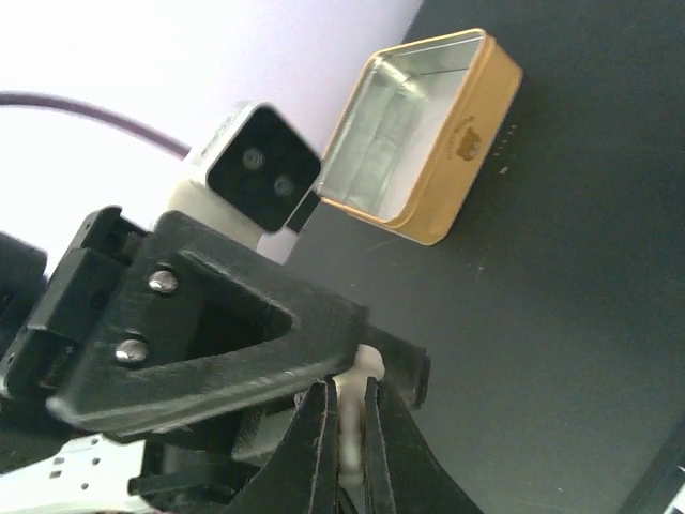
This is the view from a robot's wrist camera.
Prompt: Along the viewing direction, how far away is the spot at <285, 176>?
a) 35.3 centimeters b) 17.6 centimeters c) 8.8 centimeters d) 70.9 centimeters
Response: b

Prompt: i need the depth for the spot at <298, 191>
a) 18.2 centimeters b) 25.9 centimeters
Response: a

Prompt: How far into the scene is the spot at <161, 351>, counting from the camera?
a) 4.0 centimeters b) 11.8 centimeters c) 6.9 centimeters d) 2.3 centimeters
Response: b

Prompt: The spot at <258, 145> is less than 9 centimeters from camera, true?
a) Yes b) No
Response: b

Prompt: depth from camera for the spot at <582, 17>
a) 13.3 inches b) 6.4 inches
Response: a

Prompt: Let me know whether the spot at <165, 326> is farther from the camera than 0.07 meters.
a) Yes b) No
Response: a

